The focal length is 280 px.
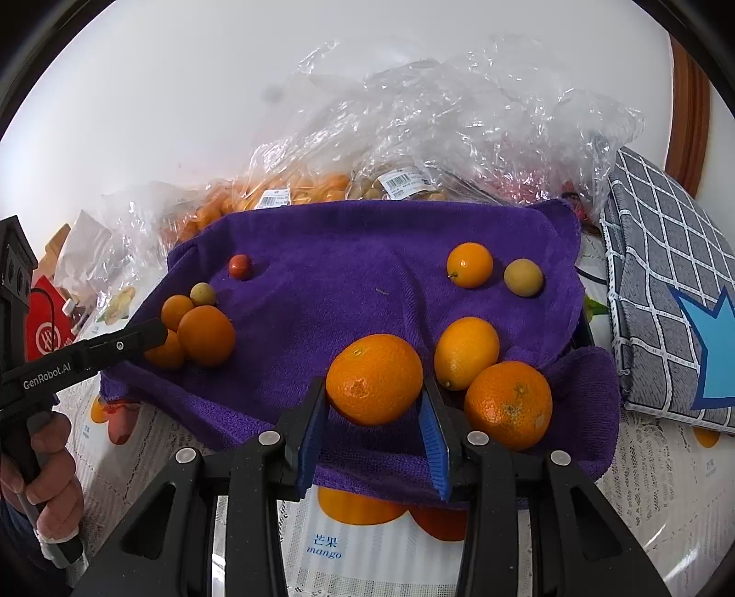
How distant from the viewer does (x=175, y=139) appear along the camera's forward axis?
337mm

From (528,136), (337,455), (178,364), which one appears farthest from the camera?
(528,136)

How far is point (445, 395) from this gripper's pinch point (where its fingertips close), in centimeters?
3.7

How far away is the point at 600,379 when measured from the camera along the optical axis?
0.097m

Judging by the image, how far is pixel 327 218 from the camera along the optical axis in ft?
0.824

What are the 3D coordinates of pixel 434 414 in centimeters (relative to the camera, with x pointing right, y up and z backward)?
(2.1, -3.5, -9.0)

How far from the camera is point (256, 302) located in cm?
21.3

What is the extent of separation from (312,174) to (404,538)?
0.351 metres

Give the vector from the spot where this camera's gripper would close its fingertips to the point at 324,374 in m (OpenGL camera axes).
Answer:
(-0.029, 0.000, -0.030)

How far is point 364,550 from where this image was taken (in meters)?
0.093

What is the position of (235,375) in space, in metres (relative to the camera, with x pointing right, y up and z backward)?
(-0.089, -0.042, -0.167)

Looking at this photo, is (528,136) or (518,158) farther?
(518,158)

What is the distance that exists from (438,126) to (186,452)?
337 millimetres

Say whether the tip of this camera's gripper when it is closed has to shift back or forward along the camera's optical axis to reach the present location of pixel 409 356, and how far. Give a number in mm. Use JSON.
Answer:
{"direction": "back", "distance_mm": 22}

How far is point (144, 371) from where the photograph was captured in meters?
0.138

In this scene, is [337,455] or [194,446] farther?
[194,446]

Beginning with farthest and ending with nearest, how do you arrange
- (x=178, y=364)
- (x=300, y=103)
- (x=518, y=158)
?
(x=300, y=103)
(x=518, y=158)
(x=178, y=364)

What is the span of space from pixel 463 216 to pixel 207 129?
0.418 m

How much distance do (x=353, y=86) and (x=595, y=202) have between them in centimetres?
30.4

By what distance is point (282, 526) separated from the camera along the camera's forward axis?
0.104 m

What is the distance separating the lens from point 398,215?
0.233 m

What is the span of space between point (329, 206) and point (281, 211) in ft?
0.174

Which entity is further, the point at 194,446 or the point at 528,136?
the point at 528,136

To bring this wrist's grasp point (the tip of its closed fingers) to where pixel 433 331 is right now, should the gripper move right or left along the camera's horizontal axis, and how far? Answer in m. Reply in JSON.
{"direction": "right", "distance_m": 0.036}

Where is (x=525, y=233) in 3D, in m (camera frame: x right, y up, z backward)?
(0.120, 0.061, -0.193)

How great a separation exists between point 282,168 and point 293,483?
36.2cm

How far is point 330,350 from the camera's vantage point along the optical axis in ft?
0.563
